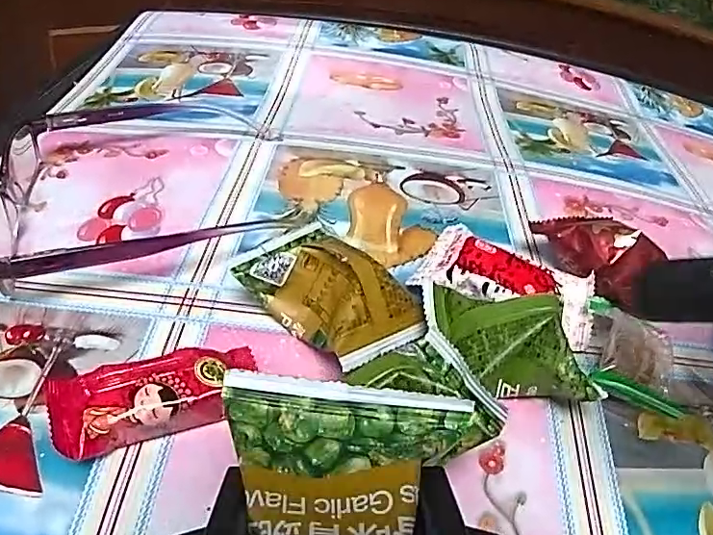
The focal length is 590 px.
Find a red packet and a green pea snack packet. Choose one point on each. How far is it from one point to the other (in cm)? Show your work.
Red packet: pixel (106, 409), depth ≈ 16.6 cm
Green pea snack packet: pixel (330, 456), depth ≈ 11.4 cm
Difference across the image ≈ 6.7 cm
Depth difference = 16.6 - 11.4 = 5.2 cm
Total distance = √(difference across the image² + depth difference²) = √(6.7² + 5.2²) = 8.5 cm
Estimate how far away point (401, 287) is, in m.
0.210
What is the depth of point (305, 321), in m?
0.209
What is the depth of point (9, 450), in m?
0.168
